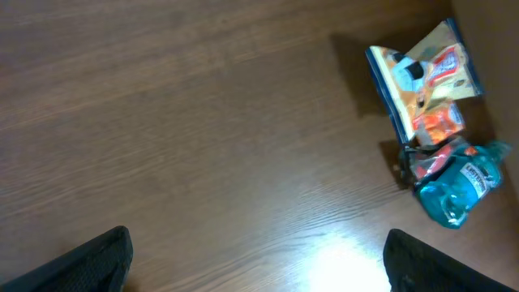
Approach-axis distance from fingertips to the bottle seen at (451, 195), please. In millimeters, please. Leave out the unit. 256
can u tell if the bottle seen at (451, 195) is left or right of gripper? right
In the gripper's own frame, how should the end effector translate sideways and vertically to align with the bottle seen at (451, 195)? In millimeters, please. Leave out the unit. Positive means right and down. 290, 160
